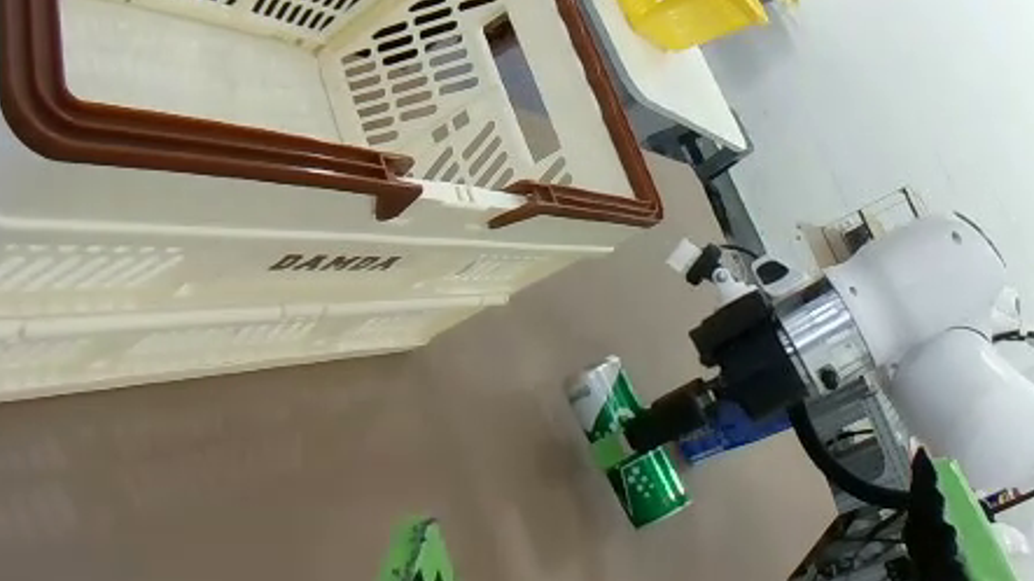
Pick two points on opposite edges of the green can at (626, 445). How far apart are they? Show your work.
Physical span ≈ 13.7 cm
Edges: (585, 369), (665, 517)
Span in the image = √((665 − 585)² + (517 − 369)²) = 168 px
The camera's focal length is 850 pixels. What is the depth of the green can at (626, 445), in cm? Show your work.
Depth = focal length × physical span ÷ span in the image = 850 × 13.7 ÷ 168 = 69.3 cm
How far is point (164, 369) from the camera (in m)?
0.364
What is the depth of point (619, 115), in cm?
50.8
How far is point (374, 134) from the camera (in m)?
0.581
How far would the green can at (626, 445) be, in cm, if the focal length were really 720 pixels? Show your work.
Depth = focal length × physical span ÷ span in the image = 720 × 13.7 ÷ 168 = 58.7 cm
